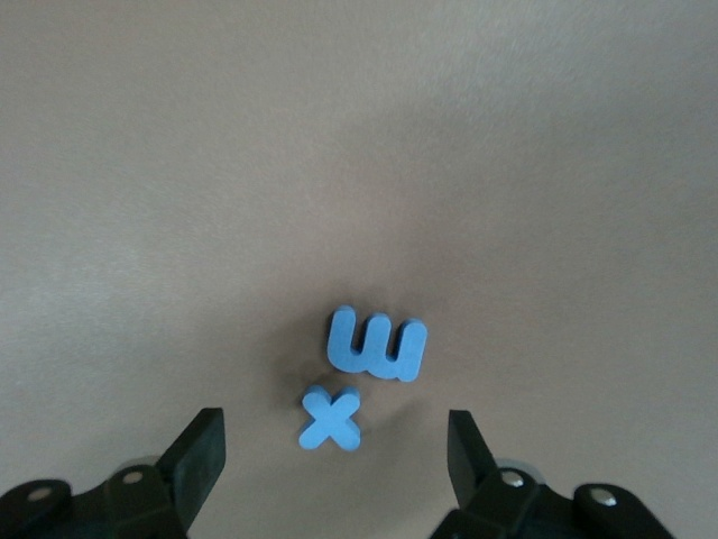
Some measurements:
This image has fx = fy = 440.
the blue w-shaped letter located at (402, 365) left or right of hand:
right
